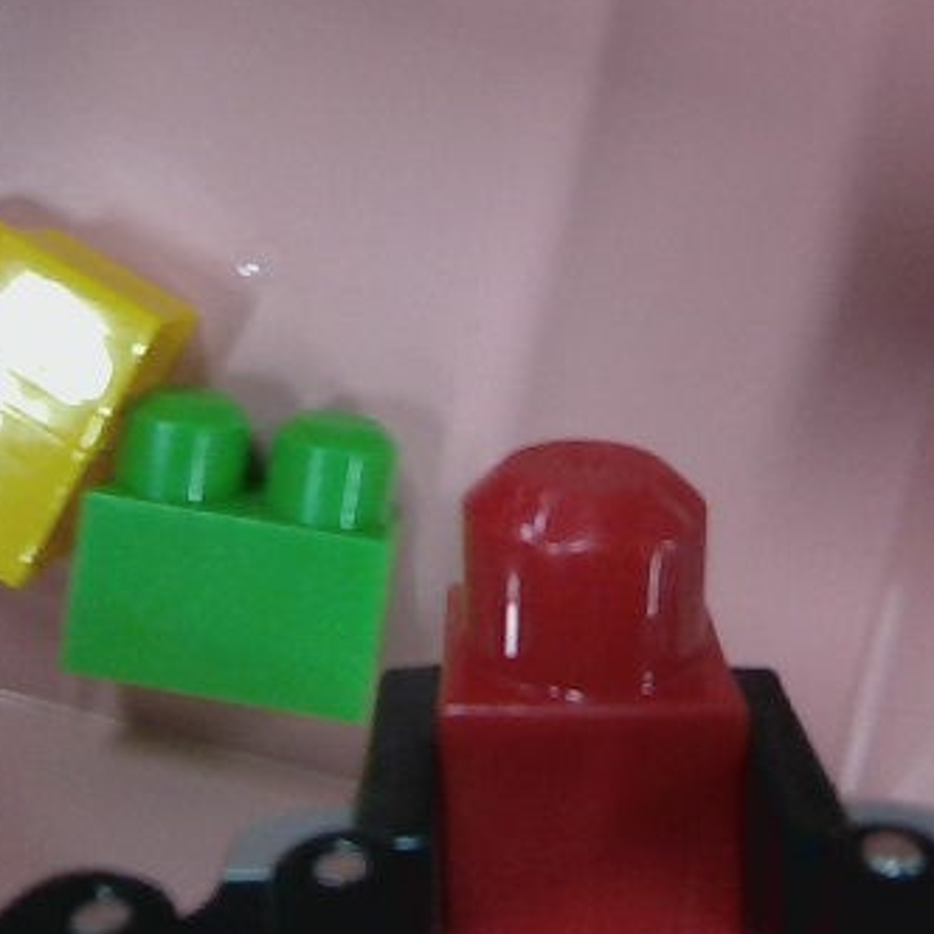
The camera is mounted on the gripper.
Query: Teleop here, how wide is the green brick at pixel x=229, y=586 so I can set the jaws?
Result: roughly 6.3 cm
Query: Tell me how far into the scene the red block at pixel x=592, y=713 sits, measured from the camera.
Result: The depth is 13.0 cm.
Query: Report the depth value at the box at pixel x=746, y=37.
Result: The depth is 28.9 cm.
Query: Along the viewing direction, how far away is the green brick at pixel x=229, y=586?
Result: Its depth is about 26.4 cm.
